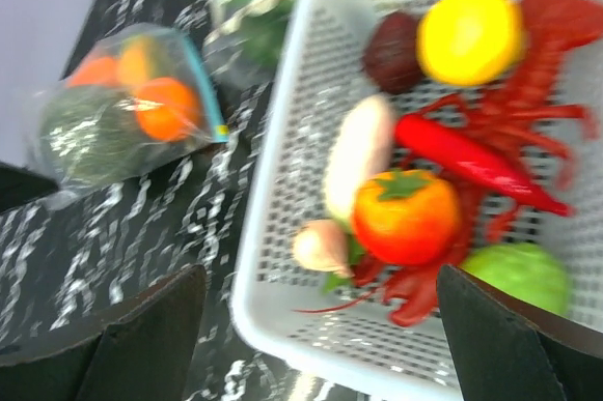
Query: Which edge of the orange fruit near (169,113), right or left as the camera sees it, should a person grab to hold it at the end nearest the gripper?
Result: Right
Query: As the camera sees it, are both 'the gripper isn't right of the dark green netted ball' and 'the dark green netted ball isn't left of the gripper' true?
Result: No
